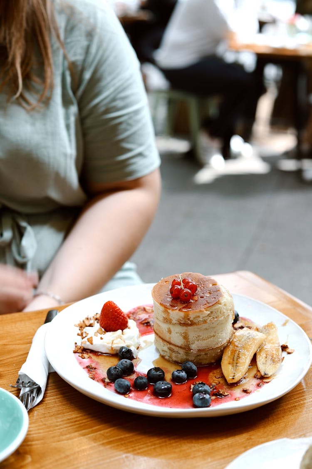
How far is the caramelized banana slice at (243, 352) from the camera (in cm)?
72.5
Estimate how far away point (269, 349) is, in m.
0.72
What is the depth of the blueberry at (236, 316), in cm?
82.6
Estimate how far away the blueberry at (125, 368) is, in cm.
69.5
